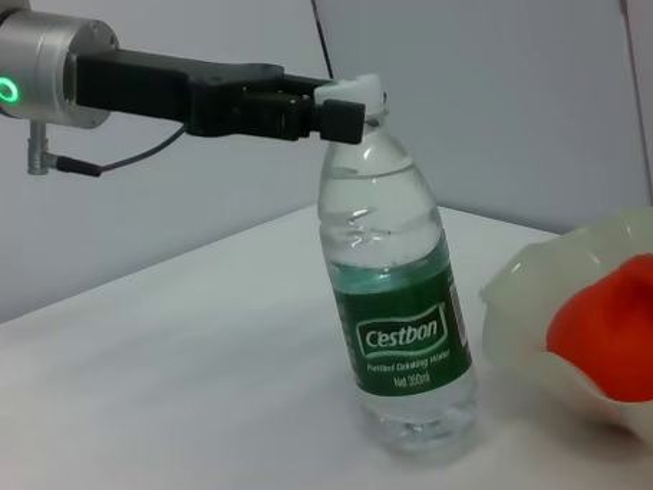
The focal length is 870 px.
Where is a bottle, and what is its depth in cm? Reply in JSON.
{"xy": [382, 237], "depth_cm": 40.3}
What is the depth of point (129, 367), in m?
0.63
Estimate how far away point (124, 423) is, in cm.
55.2
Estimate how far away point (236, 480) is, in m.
0.46
